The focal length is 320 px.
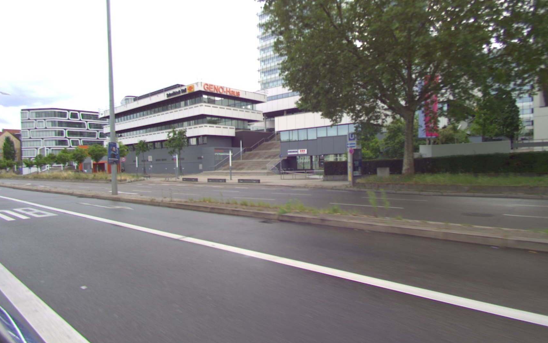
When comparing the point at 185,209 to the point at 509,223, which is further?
the point at 185,209

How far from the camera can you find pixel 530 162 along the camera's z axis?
20652 mm

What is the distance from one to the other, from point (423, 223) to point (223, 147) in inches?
2449

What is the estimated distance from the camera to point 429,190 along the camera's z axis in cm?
1770

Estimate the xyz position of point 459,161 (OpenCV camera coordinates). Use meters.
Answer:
(13.28, -0.69, 23.23)

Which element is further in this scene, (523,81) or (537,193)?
(523,81)

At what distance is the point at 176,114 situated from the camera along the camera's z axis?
67442 mm

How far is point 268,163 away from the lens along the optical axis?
55932mm

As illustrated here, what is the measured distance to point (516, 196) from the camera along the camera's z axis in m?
14.7

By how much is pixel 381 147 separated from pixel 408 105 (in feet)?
41.2

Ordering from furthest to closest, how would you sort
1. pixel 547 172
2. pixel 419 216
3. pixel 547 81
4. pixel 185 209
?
pixel 547 172 → pixel 547 81 → pixel 185 209 → pixel 419 216

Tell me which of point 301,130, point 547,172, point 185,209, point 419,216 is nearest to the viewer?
point 419,216

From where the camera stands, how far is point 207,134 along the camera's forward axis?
63166mm

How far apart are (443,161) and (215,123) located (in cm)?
6113

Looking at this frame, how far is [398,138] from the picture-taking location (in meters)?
32.7

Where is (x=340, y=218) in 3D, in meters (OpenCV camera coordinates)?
(1.72, 1.18, 8.34)

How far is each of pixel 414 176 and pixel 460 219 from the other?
39.0 feet

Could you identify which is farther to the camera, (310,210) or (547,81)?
(547,81)

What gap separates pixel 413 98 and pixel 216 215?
49.0 ft

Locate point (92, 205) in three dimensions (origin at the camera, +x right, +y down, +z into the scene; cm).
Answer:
(-825, 150, 1457)

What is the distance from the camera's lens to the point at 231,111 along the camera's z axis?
67130mm

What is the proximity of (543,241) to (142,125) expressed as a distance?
81205mm

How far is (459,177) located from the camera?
61.8 ft
